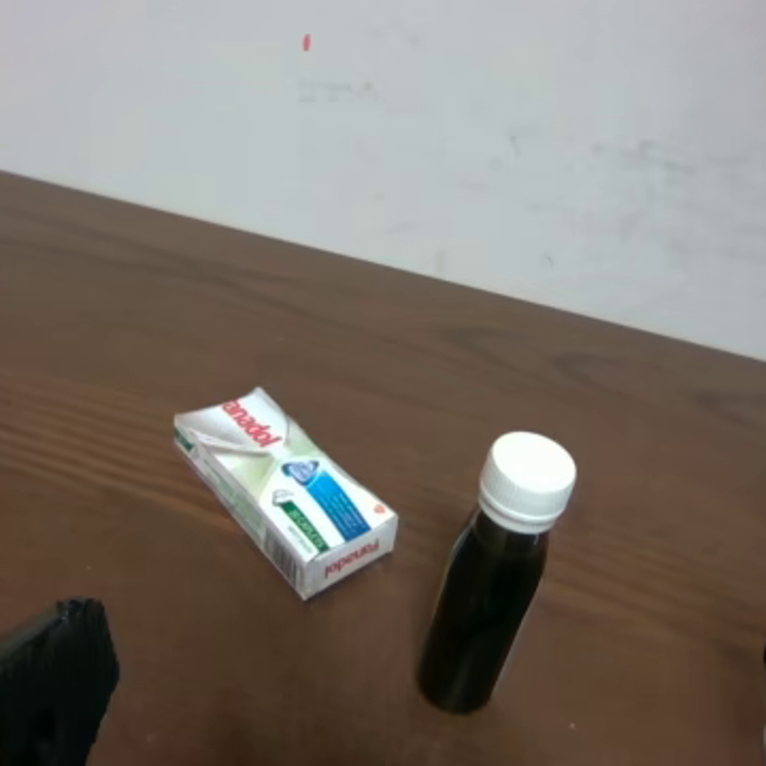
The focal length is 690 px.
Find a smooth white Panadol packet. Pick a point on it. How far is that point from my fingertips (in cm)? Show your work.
Where the fingertips would meet: pixel (416, 629), depth ~ 9.5 cm
Smooth white Panadol packet: pixel (318, 522), depth ~ 29.5 cm
Ahead = object depth - fingertip depth = 29.5 - 9.5 = 20.0 cm
Right of the fingertips ~ -4.4 cm
Down from the fingertips ~ 2.5 cm
Straight-line distance = sqrt(ahead**2 + right**2 + down**2) = sqrt(20.0**2 + (-4.4)**2 + 2.5**2) = 20.6 cm
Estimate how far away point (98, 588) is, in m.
0.28
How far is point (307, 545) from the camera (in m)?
0.29
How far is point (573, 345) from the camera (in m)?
0.56
